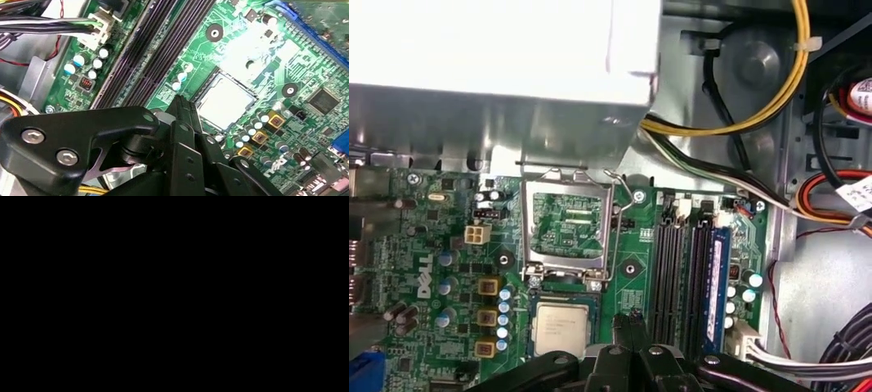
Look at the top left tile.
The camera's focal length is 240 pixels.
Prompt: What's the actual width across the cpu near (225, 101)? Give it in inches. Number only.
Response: 1.4

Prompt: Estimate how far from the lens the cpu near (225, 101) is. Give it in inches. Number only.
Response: 7.3

